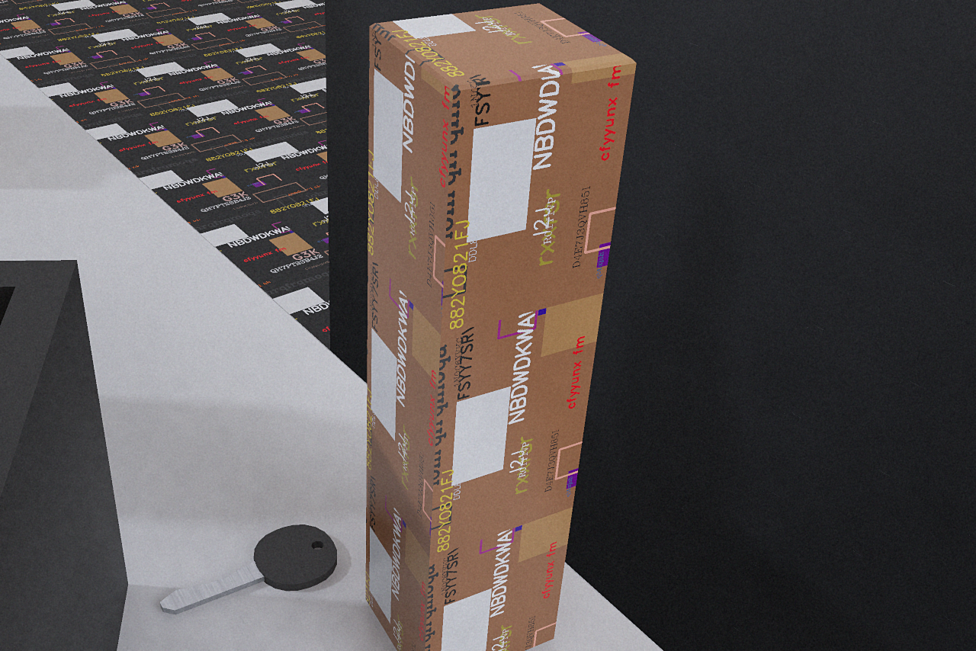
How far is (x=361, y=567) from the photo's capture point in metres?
0.375

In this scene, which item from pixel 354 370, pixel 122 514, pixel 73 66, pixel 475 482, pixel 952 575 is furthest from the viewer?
pixel 73 66

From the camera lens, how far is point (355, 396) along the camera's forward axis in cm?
45.1

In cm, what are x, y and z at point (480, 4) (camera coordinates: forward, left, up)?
(82.0, 0.5, 23.1)

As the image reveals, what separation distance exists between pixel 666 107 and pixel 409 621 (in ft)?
1.501

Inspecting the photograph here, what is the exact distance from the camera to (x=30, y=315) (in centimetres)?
27.4

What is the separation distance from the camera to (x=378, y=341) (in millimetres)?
300

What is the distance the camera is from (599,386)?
84.9 cm

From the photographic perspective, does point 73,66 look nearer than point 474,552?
No

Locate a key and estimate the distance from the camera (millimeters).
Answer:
(271, 566), 369 millimeters

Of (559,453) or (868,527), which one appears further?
(868,527)

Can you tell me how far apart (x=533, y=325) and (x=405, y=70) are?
6.9 centimetres

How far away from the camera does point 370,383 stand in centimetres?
31.3

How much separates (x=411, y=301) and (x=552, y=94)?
6.2cm

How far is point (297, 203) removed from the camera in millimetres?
1905

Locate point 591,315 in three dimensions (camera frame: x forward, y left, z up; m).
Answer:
(0.286, -0.026, 0.003)

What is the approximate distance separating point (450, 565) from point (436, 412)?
0.181ft

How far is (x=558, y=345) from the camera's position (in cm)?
28.5
